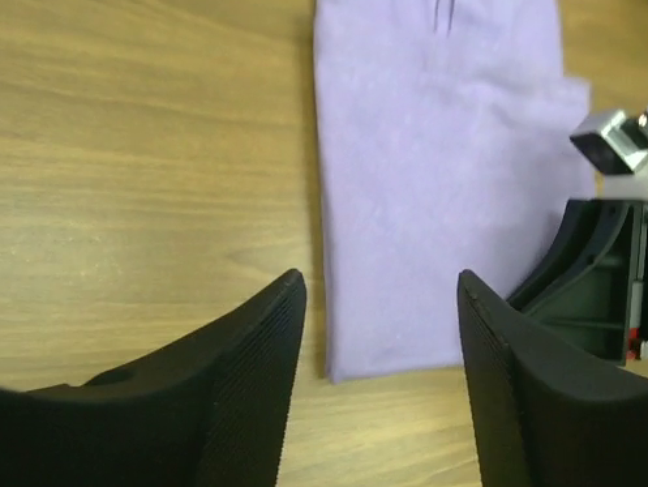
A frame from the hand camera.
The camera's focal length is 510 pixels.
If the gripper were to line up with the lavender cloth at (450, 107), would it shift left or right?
Compared with the jaws, the lavender cloth is off to the right.
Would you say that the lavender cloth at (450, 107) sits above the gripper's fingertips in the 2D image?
Yes.
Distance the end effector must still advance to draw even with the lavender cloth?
The along-axis distance from the fingertips to the lavender cloth works out to 8.1 inches.
